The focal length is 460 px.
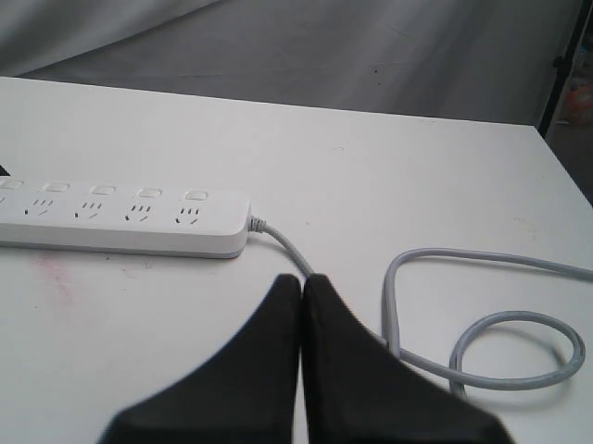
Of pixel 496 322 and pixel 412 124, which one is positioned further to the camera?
pixel 412 124

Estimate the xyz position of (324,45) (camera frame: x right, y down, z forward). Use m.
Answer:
(0.074, -0.404, 1.171)

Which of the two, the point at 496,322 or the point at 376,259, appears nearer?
the point at 496,322

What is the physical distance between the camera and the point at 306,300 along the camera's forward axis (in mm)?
101

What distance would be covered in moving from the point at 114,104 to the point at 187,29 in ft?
1.915

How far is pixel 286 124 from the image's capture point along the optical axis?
2.084ft

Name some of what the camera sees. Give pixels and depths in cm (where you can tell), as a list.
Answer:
- cable (482, 361)
- power strip (120, 222): 38.3 cm

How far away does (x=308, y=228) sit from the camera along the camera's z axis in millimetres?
437

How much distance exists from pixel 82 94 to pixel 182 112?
0.523 feet

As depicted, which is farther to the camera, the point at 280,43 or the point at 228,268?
the point at 280,43

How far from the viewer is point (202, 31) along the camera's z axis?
1160mm

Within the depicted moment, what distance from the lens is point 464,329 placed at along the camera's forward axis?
13.64 inches

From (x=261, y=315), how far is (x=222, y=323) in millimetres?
259

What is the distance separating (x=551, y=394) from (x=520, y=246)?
0.533ft

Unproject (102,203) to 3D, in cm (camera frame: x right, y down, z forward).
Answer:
(-17.0, 0.0, 40.3)

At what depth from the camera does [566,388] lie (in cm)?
30.9

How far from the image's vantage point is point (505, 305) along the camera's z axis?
14.59 inches

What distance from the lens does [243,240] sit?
391 mm
